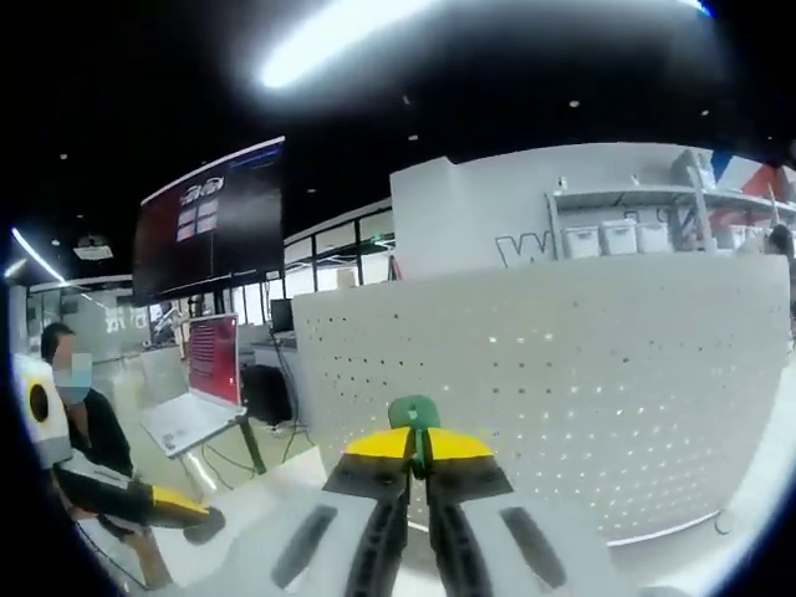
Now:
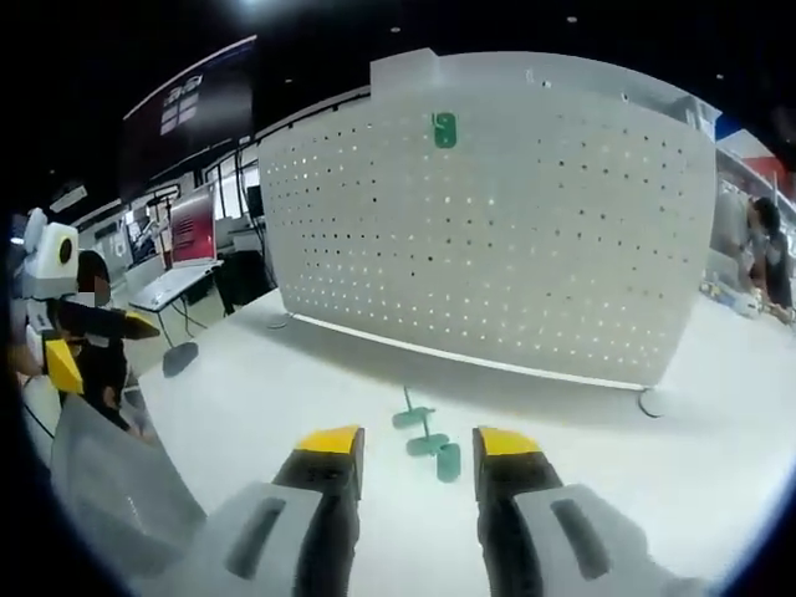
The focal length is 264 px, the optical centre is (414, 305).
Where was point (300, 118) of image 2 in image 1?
[324, 230]
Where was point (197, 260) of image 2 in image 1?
[218, 399]
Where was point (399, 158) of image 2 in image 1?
[510, 367]
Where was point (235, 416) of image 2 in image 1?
out of view
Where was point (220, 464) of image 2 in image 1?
out of view
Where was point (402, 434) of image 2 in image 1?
out of view
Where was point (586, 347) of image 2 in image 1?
[674, 509]
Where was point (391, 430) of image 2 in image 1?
out of view
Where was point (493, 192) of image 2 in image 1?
[621, 405]
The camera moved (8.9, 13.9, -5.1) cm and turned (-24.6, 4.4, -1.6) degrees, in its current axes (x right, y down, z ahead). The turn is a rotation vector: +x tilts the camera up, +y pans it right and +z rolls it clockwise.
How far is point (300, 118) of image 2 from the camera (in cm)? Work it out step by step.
Same point in image 1: (324, 230)
Lens distortion: too large to triangulate
Depth ~ 339.2 cm
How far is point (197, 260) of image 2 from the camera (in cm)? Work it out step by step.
Same point in image 1: (218, 399)
Lens distortion: too large to triangulate
Depth ~ 60.1 cm
